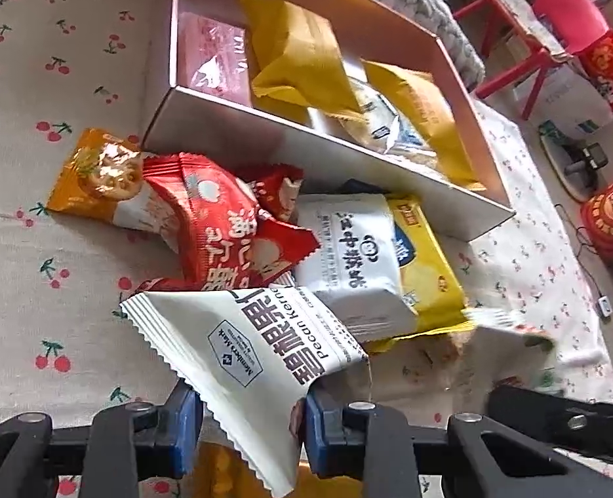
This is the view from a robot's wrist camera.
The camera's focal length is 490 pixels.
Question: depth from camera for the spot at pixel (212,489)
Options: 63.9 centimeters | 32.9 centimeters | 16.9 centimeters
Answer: 16.9 centimeters

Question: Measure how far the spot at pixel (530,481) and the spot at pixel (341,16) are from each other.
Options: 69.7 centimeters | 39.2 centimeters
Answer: 39.2 centimeters

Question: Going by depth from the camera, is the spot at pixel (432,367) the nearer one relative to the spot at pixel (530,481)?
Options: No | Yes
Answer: No

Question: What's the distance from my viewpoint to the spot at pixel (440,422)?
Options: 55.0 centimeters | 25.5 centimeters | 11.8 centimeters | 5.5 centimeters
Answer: 25.5 centimeters

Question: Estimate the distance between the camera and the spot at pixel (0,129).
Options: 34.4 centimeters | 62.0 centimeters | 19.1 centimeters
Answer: 19.1 centimeters

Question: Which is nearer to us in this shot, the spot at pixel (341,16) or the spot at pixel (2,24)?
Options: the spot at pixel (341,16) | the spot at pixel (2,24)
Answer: the spot at pixel (2,24)

